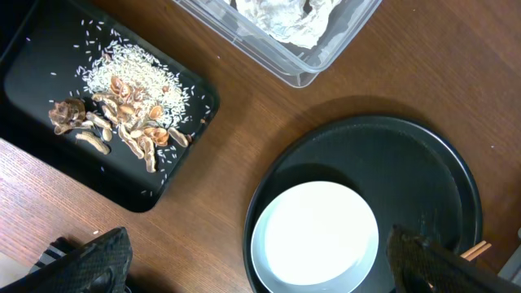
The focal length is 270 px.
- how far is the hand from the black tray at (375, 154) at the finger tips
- about 13.4 inches
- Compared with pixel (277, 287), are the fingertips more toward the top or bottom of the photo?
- top
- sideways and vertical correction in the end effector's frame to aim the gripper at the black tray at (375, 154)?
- 6.6 inches right, then 4.3 inches down
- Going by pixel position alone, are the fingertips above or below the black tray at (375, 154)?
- below
